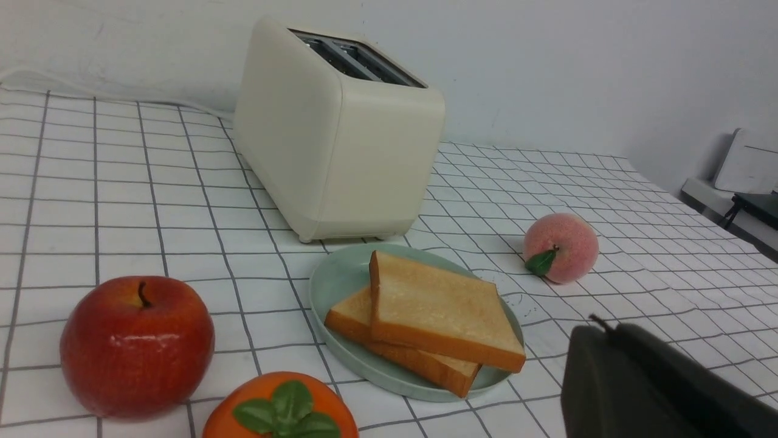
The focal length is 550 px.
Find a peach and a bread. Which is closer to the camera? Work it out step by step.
Peach: pixel (560, 239), depth ≈ 57.0 cm
Bread: pixel (439, 314), depth ≈ 41.2 cm
Depths: 41.2 < 57.0
Closer to the camera: bread
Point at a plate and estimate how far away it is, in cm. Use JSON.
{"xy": [341, 272], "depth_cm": 49.4}
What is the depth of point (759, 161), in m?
1.165
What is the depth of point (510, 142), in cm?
95.8
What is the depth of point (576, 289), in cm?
60.6
